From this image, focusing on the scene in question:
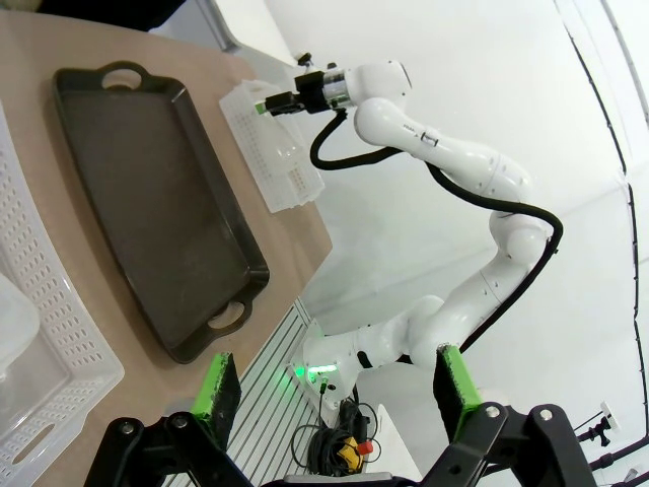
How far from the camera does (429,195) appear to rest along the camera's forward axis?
1.707m

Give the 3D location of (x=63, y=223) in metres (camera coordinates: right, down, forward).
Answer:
(-0.275, -0.025, 0.322)

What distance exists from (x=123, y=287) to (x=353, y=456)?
82.7 centimetres

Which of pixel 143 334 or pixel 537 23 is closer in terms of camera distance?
pixel 143 334

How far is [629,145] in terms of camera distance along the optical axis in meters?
1.357

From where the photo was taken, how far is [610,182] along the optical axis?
1452mm

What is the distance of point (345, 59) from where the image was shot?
148.0 cm

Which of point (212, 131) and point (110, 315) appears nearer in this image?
point (110, 315)

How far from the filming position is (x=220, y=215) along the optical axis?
0.599m

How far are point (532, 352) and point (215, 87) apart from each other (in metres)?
1.973

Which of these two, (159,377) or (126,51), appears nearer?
(159,377)

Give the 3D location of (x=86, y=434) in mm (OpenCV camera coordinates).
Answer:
(-223, 176, 264)

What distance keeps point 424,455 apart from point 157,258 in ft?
7.457

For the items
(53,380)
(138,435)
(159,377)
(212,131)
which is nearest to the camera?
(138,435)

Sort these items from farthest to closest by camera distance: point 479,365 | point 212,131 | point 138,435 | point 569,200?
point 479,365
point 569,200
point 212,131
point 138,435

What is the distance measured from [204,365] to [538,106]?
1.714 metres

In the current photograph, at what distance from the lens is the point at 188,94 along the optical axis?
1.846 ft

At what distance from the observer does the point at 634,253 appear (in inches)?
58.48

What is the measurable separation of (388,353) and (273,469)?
42.2 cm

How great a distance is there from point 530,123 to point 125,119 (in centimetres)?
165.2

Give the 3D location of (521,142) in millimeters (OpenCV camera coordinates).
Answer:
(924, -489, 1505)

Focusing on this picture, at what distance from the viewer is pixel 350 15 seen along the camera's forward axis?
4.563 feet

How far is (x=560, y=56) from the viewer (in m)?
1.318
